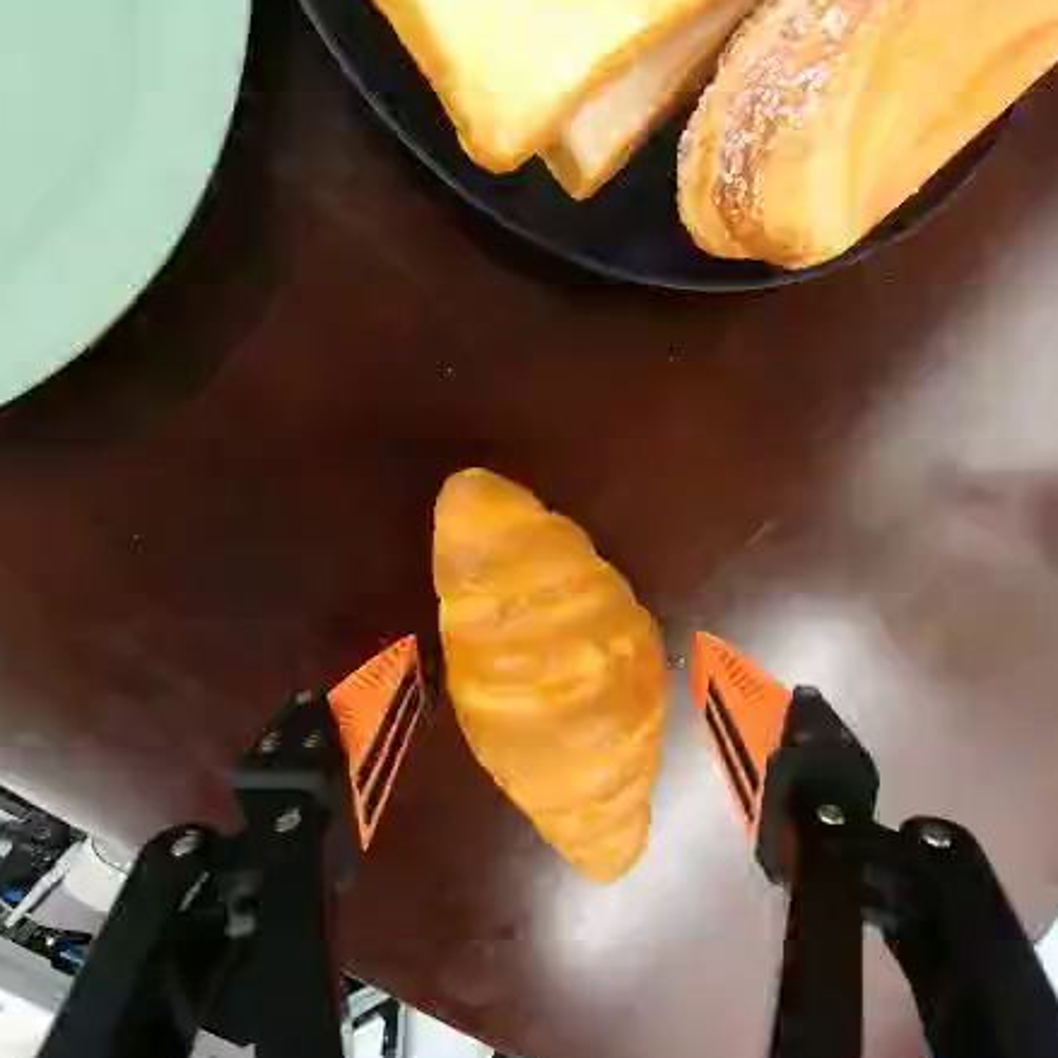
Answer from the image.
the croissant near (557, 666), width
In millimeters, please. A rough figure will do. Return JSON.
Answer:
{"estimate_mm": 64}
Give the depth of the black plate relative to the camera. In millimeters, please. A rough figure will do. Return JSON.
Answer:
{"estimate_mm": 175}
Compute the real length of the croissant near (557, 666). In millimeters, please. A rough figure will do. Return JSON.
Answer:
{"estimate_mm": 120}
Depth to the croissant near (557, 666), please. In millimeters, please. A rough figure will do. Return JSON.
Answer:
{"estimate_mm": 160}
